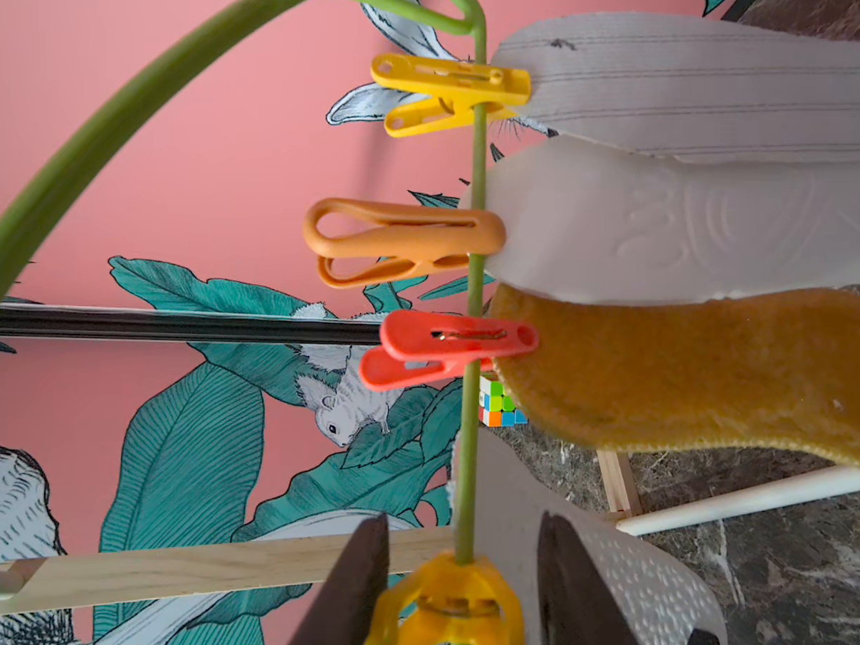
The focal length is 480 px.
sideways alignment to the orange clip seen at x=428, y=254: 9 millimeters left
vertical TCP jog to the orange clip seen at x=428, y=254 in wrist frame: 31 millimeters up
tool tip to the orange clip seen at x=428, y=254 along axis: 58 millimeters
